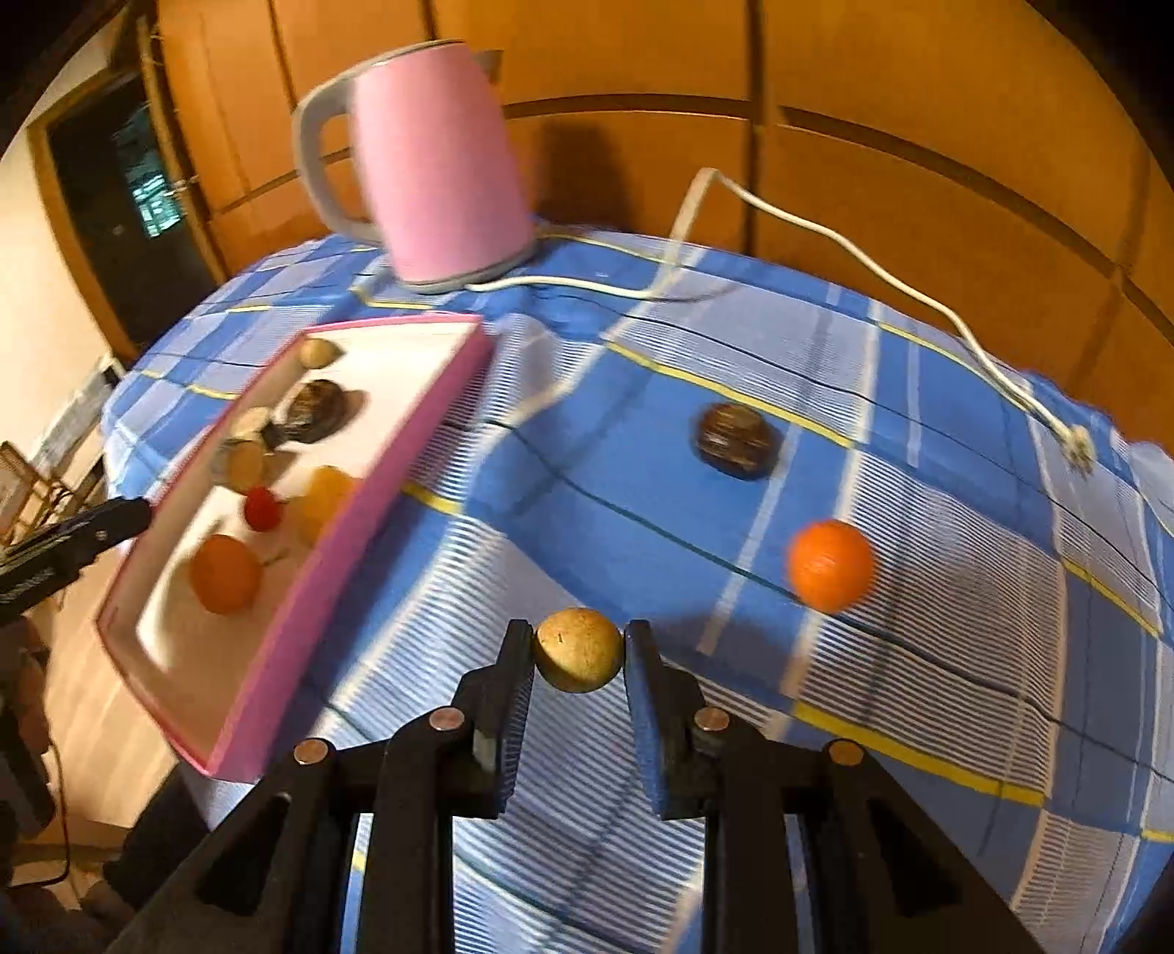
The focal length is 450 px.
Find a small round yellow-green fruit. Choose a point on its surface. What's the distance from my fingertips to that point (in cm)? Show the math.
Where the fingertips would meet: at (581, 636), depth ~ 12.9 cm
Small round yellow-green fruit: at (577, 643), depth ~ 11.4 cm
Forward = object depth - fingertip depth = 11.4 - 12.9 = -1.5 cm
Right of the fingertips ~ -0.1 cm
Down from the fingertips ~ -0.2 cm
Straight-line distance = sqrt(forward**2 + right**2 + down**2) = sqrt((-1.5)**2 + (-0.1)**2 + (-0.2)**2) = 1.5 cm
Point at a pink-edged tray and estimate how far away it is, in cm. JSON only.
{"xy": [218, 680], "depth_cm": 16.7}
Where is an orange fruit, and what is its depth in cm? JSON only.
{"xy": [829, 561], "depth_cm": 15.9}
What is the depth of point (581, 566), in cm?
19.6
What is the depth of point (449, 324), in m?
0.28
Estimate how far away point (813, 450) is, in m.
0.23
